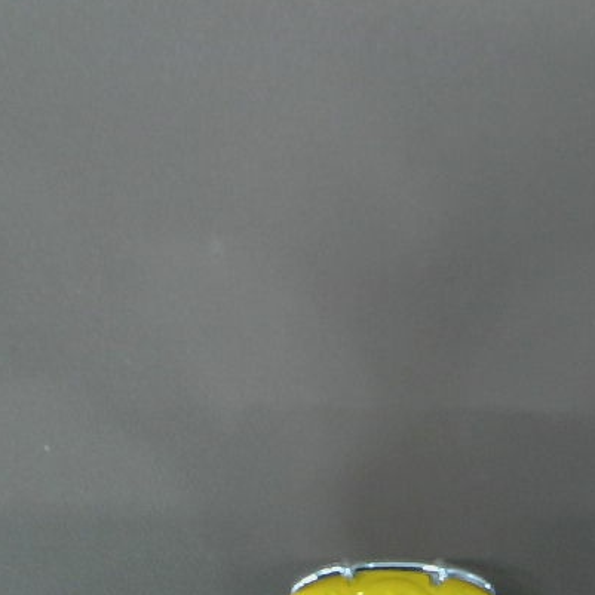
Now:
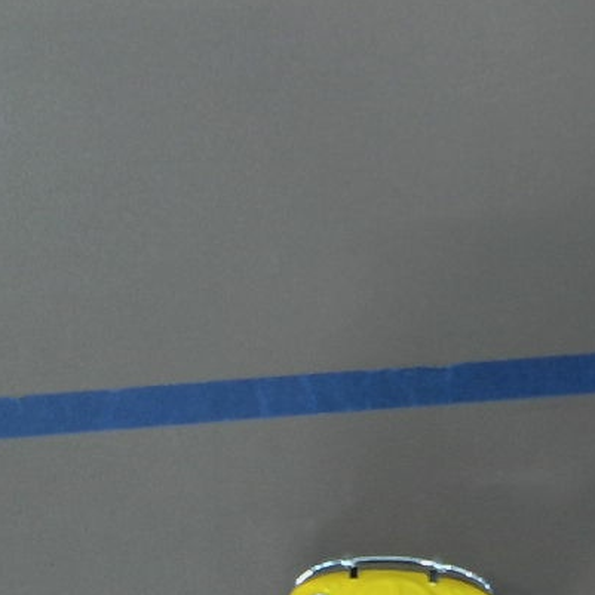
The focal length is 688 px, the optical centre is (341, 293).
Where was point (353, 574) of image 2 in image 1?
moved
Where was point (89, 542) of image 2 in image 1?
out of view
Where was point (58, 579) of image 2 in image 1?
out of view
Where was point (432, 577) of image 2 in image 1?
moved
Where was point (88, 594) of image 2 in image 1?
out of view
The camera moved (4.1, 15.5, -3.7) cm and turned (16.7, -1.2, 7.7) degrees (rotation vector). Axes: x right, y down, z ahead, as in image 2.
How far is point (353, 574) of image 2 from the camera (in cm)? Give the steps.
Same point in image 1: it moved, so can't triangulate
Depth ≈ 15.1 cm
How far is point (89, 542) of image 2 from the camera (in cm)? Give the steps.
Same point in image 1: out of view, so can't triangulate
Depth ≈ 17.0 cm
